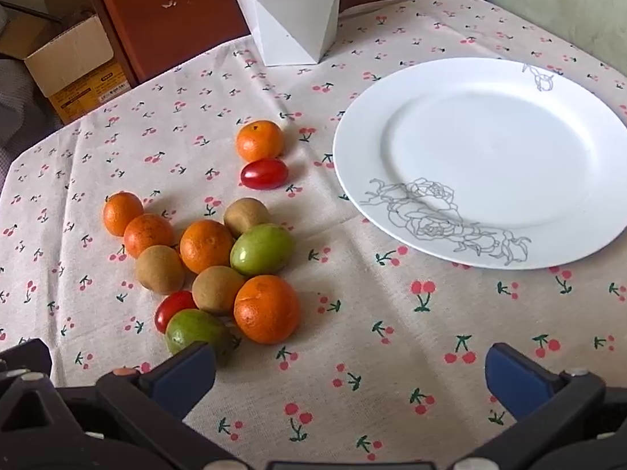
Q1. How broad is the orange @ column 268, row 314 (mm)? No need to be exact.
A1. 32 millimeters

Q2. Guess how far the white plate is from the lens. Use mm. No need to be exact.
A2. 260 millimeters

